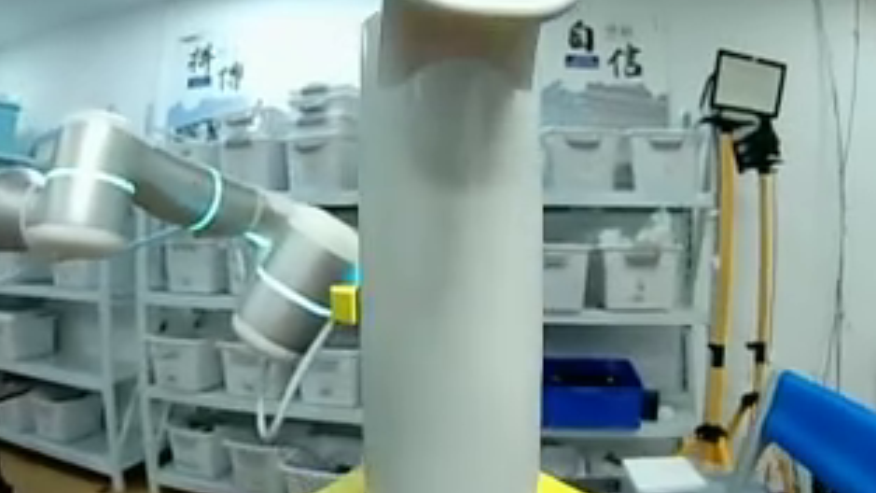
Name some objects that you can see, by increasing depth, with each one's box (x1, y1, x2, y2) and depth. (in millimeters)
- blue plastic bin: [540, 356, 644, 431]; 1976 mm
- white storage bin: [599, 244, 683, 311]; 1976 mm
- white storage bin: [543, 244, 591, 311]; 1983 mm
- white storage bin: [627, 129, 700, 199]; 2022 mm
- white storage bin: [543, 129, 619, 190]; 2086 mm
- white storage bin: [285, 123, 358, 196]; 2221 mm
- white storage bin: [297, 347, 361, 409]; 2225 mm
- white storage bin: [218, 129, 288, 190]; 2262 mm
- white storage bin: [218, 342, 291, 403]; 2269 mm
- white storage bin: [146, 336, 221, 392]; 2291 mm
- white storage bin: [168, 423, 229, 479]; 2346 mm
- white storage bin: [157, 238, 229, 294]; 2353 mm
- white storage bin: [31, 389, 104, 443]; 2477 mm

